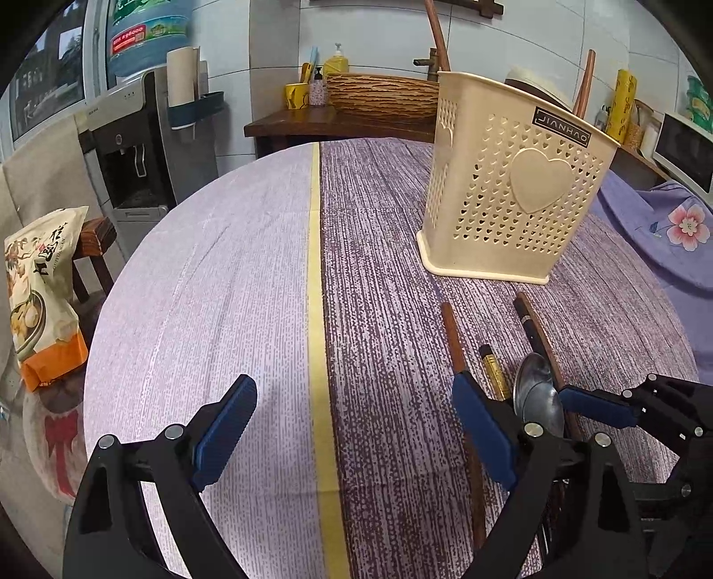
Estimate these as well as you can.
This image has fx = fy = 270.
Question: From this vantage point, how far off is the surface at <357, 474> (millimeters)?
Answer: ~115 mm

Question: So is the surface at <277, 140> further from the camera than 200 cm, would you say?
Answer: No

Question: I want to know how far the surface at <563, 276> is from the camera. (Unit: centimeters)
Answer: ~22.9 cm

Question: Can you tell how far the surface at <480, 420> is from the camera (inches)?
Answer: ~3.3 in

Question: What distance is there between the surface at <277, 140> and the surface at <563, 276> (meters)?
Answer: ~0.773 m

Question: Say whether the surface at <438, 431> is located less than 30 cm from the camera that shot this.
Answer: Yes

